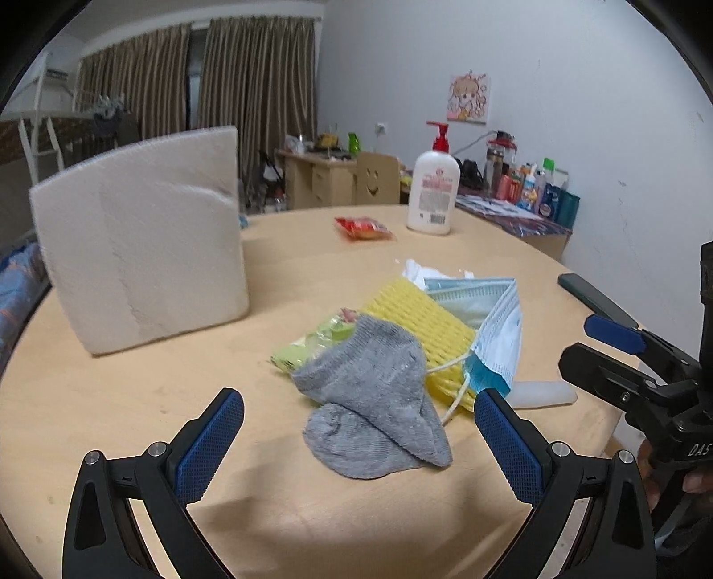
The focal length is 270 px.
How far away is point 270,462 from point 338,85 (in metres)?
3.258

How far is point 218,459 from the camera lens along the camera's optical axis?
7.7cm

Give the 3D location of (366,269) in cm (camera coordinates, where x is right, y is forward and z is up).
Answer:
(0.9, 32.1, 4.8)

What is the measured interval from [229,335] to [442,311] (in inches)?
6.69

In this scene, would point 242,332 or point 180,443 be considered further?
point 242,332

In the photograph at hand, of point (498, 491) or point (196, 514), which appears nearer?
point (196, 514)

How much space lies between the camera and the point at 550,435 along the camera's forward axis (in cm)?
14.6

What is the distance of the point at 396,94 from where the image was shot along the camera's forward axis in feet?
5.024

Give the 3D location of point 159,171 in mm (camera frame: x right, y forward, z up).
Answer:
(-130, 127, 90)

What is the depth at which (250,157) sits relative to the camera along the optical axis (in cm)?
284.5

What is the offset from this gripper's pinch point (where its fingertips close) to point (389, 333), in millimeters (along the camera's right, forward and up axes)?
(18, 23, 21)

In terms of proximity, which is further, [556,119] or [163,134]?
[163,134]

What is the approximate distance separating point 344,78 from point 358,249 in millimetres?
2836

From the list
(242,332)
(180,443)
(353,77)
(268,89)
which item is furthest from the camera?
(268,89)

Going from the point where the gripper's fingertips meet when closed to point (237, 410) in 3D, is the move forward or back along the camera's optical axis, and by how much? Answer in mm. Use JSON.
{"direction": "back", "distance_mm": 33}

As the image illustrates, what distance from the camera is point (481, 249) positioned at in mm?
427

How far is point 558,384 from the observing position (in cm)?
17.6

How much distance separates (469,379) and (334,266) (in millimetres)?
218

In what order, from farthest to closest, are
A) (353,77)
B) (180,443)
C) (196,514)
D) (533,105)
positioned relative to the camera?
(353,77) → (533,105) → (196,514) → (180,443)

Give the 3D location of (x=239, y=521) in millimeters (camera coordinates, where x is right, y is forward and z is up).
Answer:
(-59, 97, -106)

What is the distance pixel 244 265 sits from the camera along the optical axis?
30.9 cm

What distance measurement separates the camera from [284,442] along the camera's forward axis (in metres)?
0.141

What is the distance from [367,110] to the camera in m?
1.894

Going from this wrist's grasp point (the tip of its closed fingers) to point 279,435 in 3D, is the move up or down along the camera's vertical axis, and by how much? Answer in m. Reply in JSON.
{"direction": "down", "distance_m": 0.039}

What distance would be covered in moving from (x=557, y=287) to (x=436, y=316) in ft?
0.989

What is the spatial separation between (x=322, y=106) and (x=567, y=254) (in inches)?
123.50

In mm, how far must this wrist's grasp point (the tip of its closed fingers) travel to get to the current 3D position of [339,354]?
21
